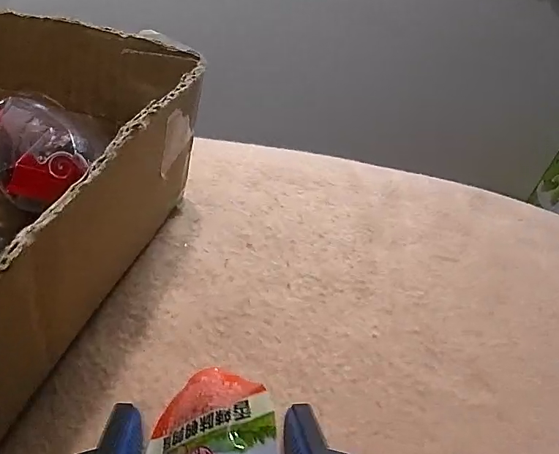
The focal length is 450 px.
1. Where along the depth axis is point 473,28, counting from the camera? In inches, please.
24.4 in.
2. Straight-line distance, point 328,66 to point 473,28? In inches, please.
9.8 in.
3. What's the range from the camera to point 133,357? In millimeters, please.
130 mm.
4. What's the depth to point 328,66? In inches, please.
25.2 in.
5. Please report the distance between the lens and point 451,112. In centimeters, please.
72.2 cm.
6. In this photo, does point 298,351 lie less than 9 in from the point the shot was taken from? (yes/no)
Yes.
